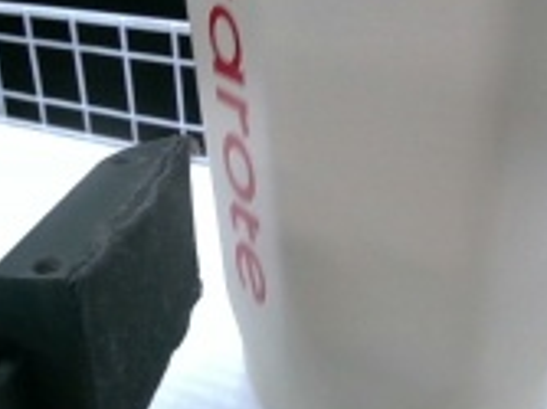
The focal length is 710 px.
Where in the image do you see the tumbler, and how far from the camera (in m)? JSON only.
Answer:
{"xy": [407, 73], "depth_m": 0.096}

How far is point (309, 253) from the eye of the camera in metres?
0.117

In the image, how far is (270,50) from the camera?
0.104 metres

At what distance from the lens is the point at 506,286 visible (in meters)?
0.113

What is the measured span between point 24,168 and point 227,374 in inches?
5.92

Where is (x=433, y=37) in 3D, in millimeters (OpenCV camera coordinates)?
(22, -22, 93)

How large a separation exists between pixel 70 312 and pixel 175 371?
95mm

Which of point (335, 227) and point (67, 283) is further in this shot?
point (335, 227)

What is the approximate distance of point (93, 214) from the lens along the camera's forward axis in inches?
3.23

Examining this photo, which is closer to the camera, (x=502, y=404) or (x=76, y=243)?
(x=76, y=243)

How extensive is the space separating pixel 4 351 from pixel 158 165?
30 mm

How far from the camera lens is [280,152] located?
11.2 centimetres

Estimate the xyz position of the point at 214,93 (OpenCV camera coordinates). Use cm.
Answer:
(-0.8, -1.7, 10.8)

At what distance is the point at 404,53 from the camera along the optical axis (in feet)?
0.310

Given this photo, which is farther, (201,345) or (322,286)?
(201,345)

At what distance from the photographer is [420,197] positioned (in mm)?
105

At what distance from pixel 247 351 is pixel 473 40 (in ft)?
0.264

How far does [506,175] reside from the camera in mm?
103
